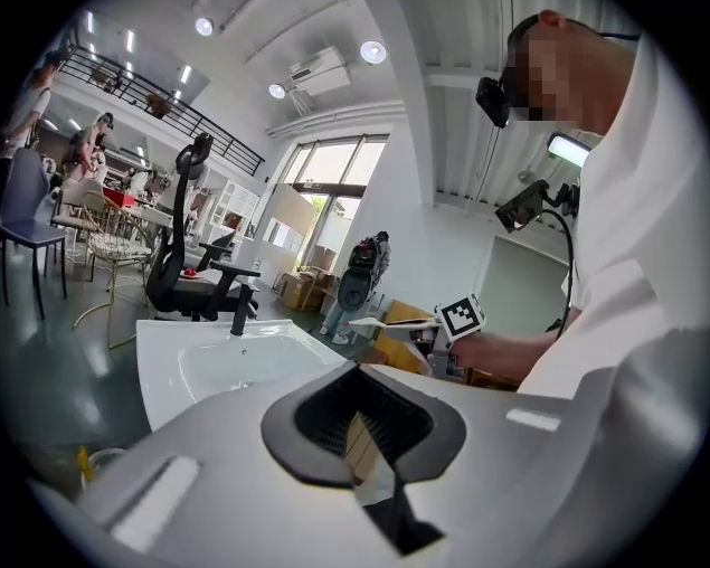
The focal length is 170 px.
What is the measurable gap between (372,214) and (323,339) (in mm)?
2361

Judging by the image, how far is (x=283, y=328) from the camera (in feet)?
2.309

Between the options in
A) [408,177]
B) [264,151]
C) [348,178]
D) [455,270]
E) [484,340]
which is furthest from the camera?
[264,151]

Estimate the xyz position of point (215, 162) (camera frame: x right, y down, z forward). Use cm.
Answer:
(-413.3, -357.7, 345.8)

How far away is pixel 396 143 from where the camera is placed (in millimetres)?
3006

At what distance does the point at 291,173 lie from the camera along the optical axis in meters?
4.705

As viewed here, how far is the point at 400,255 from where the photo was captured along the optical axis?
274.7 centimetres

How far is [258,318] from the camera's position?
5.859ft

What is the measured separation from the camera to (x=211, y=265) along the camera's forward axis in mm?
602

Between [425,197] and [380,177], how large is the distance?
1.162 m

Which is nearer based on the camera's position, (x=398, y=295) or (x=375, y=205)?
(x=398, y=295)

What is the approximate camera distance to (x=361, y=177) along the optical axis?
3.618 meters

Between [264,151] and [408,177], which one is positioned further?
[264,151]

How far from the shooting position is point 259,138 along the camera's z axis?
4267mm

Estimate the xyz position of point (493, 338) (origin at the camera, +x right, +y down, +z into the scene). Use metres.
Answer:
(0.261, 0.103, 0.258)

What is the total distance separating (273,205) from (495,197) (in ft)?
12.043

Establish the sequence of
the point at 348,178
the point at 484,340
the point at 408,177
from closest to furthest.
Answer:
the point at 484,340 → the point at 408,177 → the point at 348,178

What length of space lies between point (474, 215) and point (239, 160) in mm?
6772

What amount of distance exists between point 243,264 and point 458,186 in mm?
3941

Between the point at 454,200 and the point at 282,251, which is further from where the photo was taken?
the point at 282,251

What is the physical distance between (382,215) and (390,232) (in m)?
0.377

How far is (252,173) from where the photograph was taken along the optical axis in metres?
4.806

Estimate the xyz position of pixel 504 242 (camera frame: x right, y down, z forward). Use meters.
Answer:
(2.456, -0.682, 2.185)
